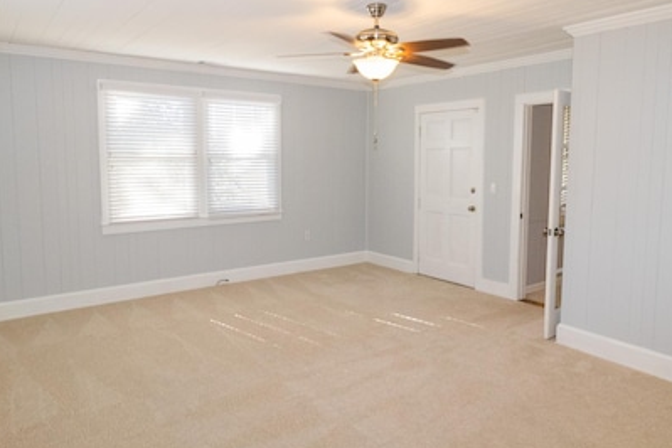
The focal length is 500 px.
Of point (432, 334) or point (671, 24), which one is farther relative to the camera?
point (432, 334)

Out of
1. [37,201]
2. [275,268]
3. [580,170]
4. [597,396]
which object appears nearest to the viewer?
[597,396]

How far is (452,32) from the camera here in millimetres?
3910

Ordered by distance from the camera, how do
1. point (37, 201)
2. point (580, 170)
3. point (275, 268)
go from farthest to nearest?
point (275, 268), point (37, 201), point (580, 170)

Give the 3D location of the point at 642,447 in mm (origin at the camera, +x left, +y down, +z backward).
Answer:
(-1626, 1176, -2651)

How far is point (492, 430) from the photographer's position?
9.28 ft

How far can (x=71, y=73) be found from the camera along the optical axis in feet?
15.8

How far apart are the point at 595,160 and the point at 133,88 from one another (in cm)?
435

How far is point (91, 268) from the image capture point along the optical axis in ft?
16.9

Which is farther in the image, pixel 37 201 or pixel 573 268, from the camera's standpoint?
pixel 37 201

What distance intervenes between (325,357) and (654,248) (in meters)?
2.50

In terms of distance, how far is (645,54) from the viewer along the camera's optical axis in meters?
3.36

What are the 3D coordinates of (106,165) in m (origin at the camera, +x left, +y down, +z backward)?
(2.27, -0.59, -5.09)

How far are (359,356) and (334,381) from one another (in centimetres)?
46

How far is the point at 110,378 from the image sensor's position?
140 inches

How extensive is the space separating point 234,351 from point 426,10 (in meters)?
2.87

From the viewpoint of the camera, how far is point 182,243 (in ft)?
18.5

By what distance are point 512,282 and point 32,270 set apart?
473cm

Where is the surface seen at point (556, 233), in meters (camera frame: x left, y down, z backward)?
(-1.79, 0.07, -3.99)

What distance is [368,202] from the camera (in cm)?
701

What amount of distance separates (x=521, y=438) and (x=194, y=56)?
4.31m

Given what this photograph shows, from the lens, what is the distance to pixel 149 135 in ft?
17.3
